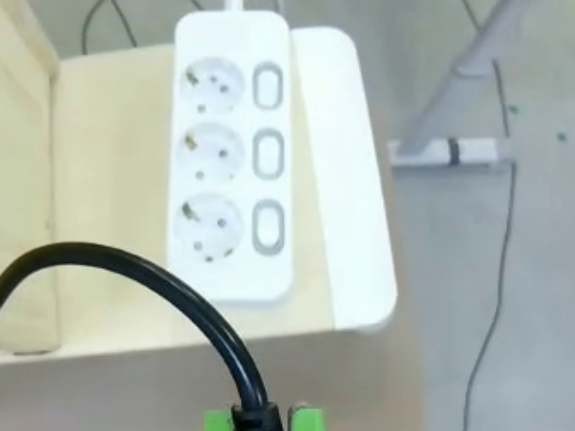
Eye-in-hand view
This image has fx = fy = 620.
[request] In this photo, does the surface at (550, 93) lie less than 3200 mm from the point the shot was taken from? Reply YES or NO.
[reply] YES
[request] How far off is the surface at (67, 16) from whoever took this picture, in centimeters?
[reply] 143.5 cm
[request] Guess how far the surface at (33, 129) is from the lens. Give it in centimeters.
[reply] 33.9 cm
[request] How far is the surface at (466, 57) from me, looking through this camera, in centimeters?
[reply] 92.0 cm
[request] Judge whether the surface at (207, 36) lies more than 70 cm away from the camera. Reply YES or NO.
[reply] NO
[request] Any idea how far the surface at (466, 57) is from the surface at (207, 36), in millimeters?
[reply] 663 mm
